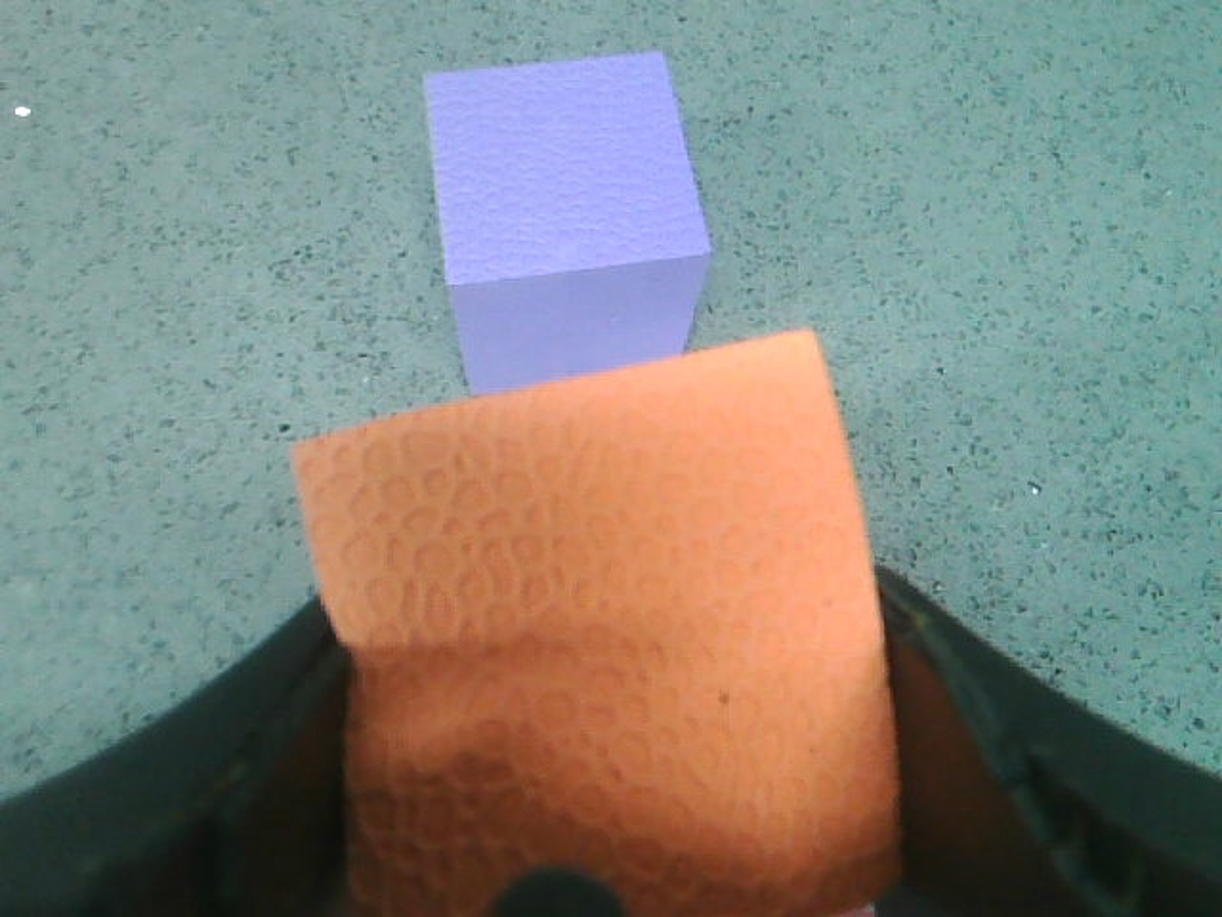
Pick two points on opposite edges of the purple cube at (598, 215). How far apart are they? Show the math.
Physical size ≈ 5.9 cm
Endpoints: (442, 235), (700, 203)
Size in the image = sqrt((700 - 442)^2 + (235 - 203)^2) = 260 px
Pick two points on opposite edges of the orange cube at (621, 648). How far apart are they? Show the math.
Physical size ≈ 5.3 cm
Endpoints: (354, 684), (881, 615)
Size in the image = sqrt((881 - 354)^2 + (684 - 615)^2) = 531 px
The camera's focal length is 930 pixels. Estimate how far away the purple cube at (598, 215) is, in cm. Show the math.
Depth = focal length * physical size / size in the image = 930 * 5.9 / 260 = 21.1 cm
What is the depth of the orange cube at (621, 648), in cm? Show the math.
Depth = focal length * physical size / size in the image = 930 * 5.3 / 531 = 9.3 cm
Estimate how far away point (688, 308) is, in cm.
23.5
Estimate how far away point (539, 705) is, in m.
0.09
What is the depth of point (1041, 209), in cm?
29.4
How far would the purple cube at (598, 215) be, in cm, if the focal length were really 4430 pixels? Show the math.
Depth = focal length * physical size / size in the image = 4430 * 5.9 / 260 = 100.5 cm
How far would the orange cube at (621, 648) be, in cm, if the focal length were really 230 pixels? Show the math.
Depth = focal length * physical size / size in the image = 230 * 5.3 / 531 = 2.3 cm
